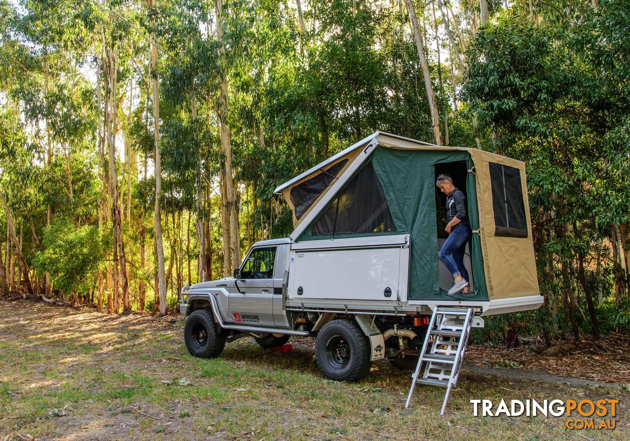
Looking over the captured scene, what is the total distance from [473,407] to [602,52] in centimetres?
649

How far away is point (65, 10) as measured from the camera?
18.4 meters

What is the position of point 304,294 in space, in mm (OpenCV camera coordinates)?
(-155, 1094, 7379)

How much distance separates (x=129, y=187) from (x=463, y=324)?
2183cm

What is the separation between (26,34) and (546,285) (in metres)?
21.5

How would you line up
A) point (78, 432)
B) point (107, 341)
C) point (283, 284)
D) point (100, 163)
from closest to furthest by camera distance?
point (78, 432) < point (283, 284) < point (107, 341) < point (100, 163)

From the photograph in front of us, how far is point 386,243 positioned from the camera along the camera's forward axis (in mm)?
6562

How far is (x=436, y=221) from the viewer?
7070mm

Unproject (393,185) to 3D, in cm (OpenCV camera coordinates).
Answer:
(105, -47, 673)

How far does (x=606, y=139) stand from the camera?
26.1 feet

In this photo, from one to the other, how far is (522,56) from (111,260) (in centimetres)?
1605

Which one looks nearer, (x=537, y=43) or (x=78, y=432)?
(x=78, y=432)

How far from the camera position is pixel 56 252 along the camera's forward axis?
63.6 feet

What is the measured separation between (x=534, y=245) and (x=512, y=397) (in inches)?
148

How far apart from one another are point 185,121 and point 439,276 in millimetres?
15518

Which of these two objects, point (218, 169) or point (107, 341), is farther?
point (218, 169)

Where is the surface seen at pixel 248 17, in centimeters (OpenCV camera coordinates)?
(-228, -701, 1734)

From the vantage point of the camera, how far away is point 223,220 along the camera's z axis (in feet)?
58.1

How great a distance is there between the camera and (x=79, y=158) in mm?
25562

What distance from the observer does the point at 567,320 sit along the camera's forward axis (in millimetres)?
10492

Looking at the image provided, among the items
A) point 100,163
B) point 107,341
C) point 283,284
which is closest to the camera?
point 283,284

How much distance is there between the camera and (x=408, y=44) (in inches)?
561

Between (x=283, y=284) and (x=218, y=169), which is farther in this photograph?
(x=218, y=169)
